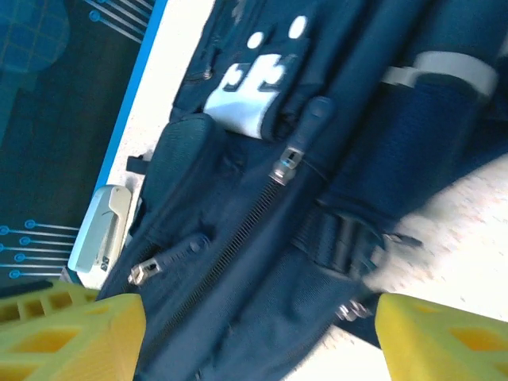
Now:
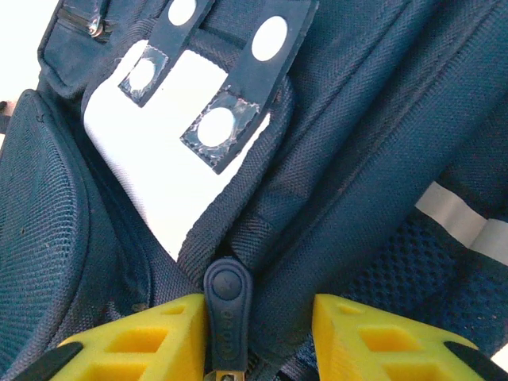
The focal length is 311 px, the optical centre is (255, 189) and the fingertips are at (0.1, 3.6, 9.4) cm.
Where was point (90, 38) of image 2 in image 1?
[204, 80]
